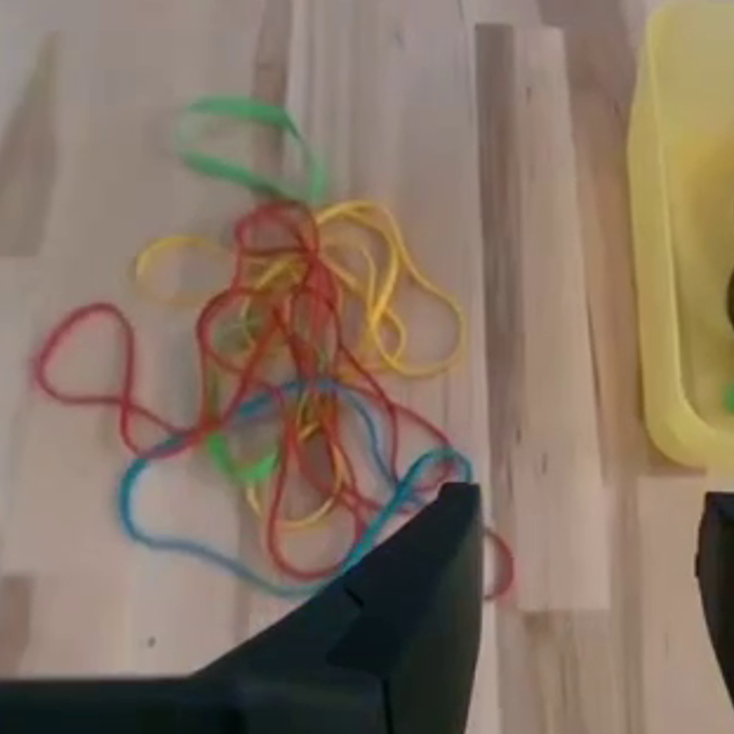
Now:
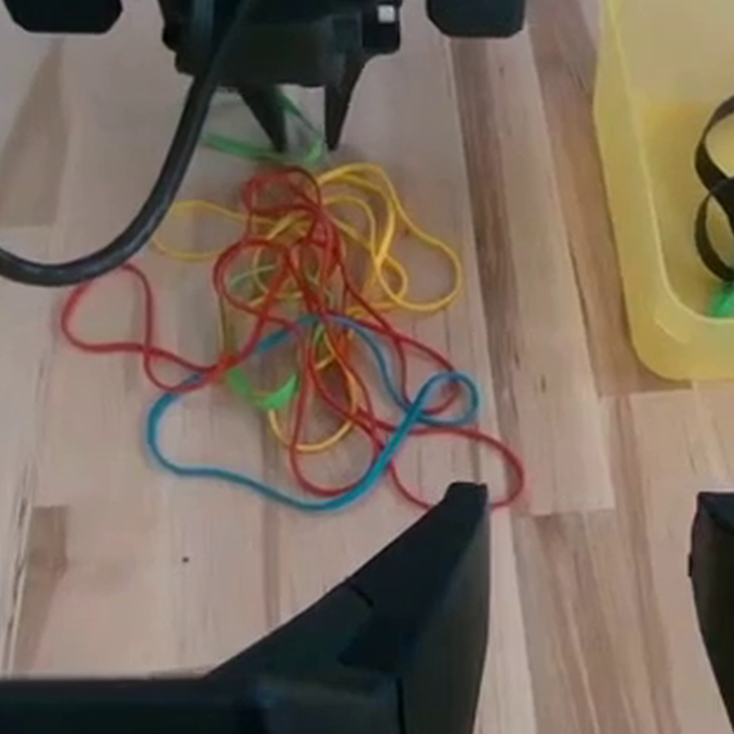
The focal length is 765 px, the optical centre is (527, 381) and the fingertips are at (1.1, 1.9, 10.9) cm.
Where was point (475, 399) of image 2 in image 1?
[469, 477]
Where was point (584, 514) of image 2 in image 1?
[576, 614]
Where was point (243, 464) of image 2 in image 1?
[218, 539]
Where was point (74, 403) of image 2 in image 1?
[47, 461]
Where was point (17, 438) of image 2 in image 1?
out of view
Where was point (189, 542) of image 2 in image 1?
[156, 622]
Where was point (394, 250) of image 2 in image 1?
[393, 302]
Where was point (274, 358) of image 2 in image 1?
[254, 426]
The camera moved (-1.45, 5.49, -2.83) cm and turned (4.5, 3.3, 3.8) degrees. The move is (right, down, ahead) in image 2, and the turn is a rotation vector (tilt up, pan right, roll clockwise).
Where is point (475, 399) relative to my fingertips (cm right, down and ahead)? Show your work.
In image 1: (469, 477)
Lens distortion: small
With the camera's turn undone = (469, 477) rotated by (-4.5, -3.3, -3.8) degrees = (432, 545)
Shift in y = 545 - 399 = 146 px
Pixels from centre = 545 - 381 = 164 px
Depth = (focal length × move down - pixels from centre × move ahead) / shift = (765 × 5.49 - 164 × (-2.83)) / 146 = (4199.85 - (-464.12)) / 146 = 4663.97 / 146 = 31.9 cm
Right of the camera = (x - centre x) × depth / focal length = (475 - 527) × 31.9 / 765 = -2.2 cm
Down from the camera = (y - centre y) × depth / focal length = (399 - 381) × 31.9 / 765 = 0.8 cm
From the fingertips = (right, down, depth) - fingertips = (-2.2, 0.8, 31.9) - (1.1, 1.9, 10.9) = (-3.3, -1.1, 21.0) cm
Between the fingers? no
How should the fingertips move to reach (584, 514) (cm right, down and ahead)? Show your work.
In image 1: (576, 614)
Lens distortion: small
With the camera's turn undone = (576, 614) rotated by (-4.5, -3.3, -3.8) degrees = (550, 678)
Shift in y = 678 - 514 = 164 px
Pixels from centre = 678 - 381 = 297 px
Depth = (focal length × move down - pixels from centre × move ahead) / shift = (765 × 5.49 - 297 × (-2.83)) / 164 = (4199.85 - (-840.51)) / 164 = 5040.36 / 164 = 30.7 cm
Right of the camera = (x - centre x) × depth / focal length = (584 - 527) × 30.7 / 765 = 2.3 cm
Down from the camera = (y - centre y) × depth / focal length = (514 - 381) × 30.7 / 765 = 5.3 cm
From the fingertips = (right, down, depth) - fingertips = (2.3, 5.3, 30.7) - (1.1, 1.9, 10.9) = (1.2, 3.4, 19.8) cm
Between the fingers? no
